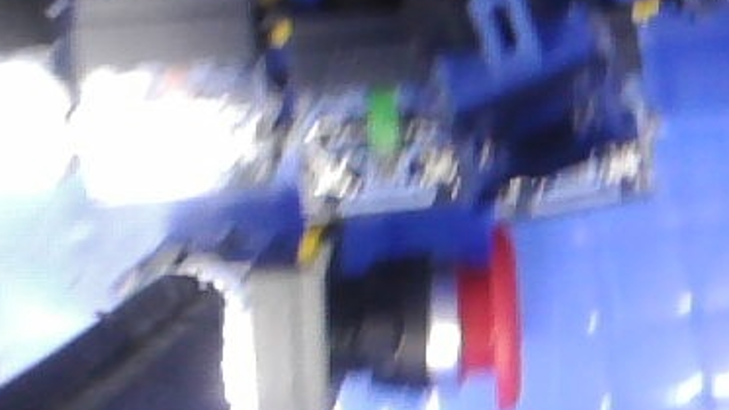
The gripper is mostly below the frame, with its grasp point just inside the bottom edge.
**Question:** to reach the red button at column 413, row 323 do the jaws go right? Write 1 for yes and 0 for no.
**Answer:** 0

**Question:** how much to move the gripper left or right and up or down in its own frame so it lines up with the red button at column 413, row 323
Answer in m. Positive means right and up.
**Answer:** [-0.016, -0.030]

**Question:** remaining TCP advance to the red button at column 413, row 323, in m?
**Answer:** 0.063

